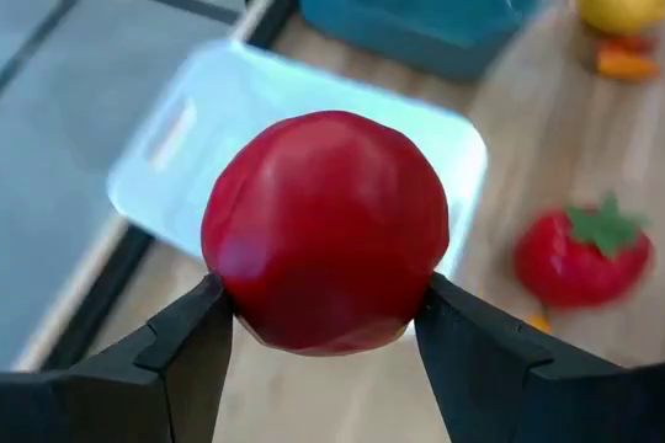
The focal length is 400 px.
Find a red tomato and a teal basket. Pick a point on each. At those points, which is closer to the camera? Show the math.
Red tomato: pixel (325, 225), depth ≈ 7.9 cm
Teal basket: pixel (446, 36), depth ≈ 28.5 cm
Comparison: 7.9 < 28.5
Closer: red tomato
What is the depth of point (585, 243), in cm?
22.1
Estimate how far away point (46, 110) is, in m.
1.44
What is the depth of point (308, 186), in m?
0.08
